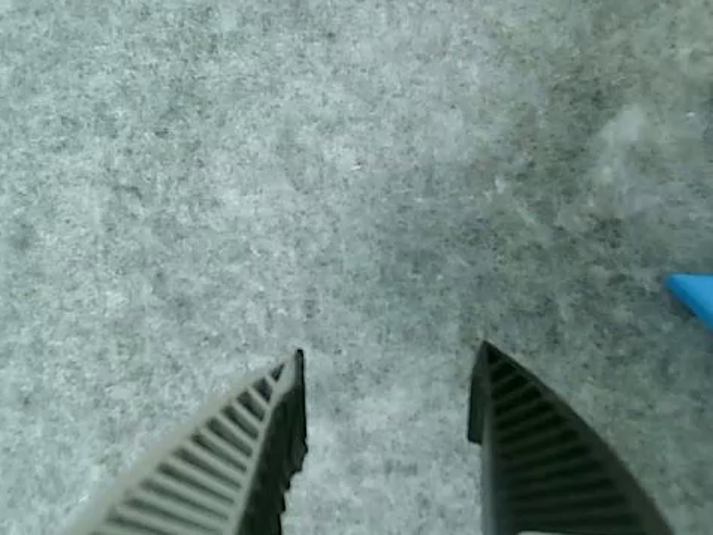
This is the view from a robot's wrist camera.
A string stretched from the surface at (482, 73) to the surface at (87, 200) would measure 0.095m.
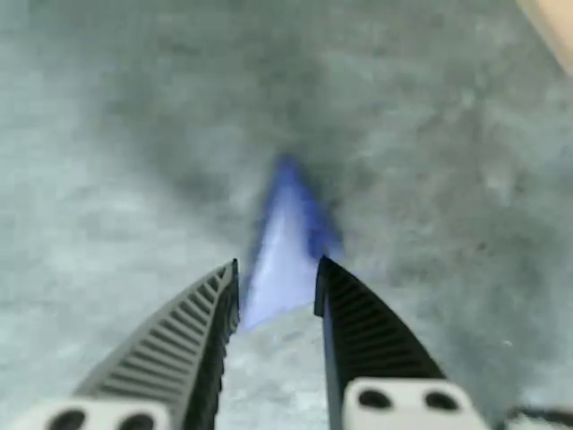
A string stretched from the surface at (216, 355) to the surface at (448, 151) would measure 0.081m.
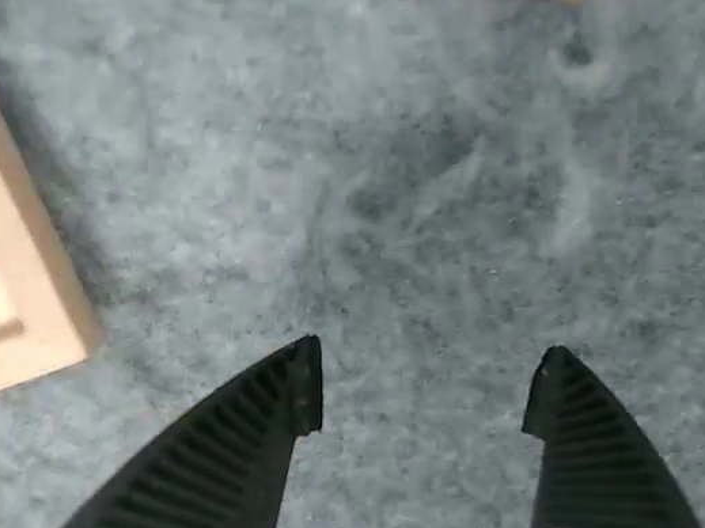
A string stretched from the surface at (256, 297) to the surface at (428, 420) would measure 0.048m.
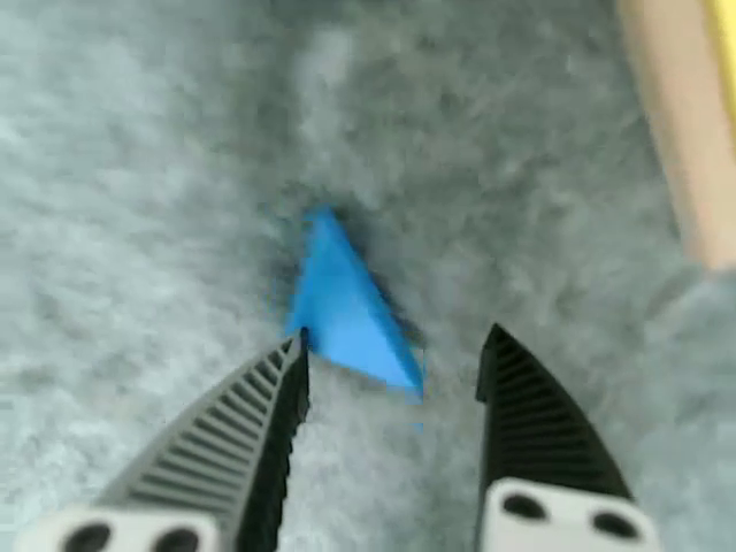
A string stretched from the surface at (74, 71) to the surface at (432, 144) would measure 0.064m.
